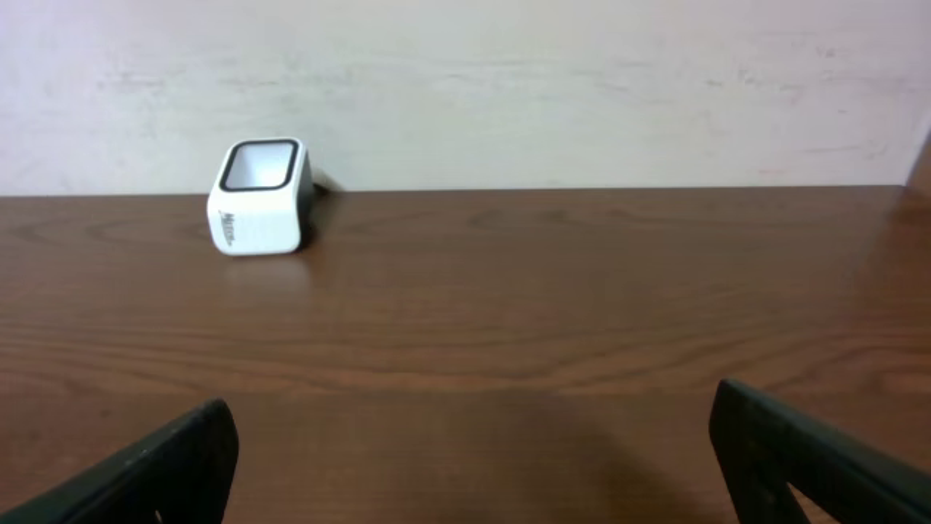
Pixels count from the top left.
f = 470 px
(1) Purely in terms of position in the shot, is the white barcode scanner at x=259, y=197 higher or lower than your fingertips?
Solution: In the shot, the white barcode scanner at x=259, y=197 appears higher than the fingertips.
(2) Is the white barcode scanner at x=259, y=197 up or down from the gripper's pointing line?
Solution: Move down.
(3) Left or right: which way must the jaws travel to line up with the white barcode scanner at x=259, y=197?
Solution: From what I can see, left.
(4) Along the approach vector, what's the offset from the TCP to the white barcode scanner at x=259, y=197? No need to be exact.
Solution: About 37cm.
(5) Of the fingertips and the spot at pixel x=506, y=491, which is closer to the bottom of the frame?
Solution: The spot at pixel x=506, y=491 is nearer the bottom of the frame than the fingertips.
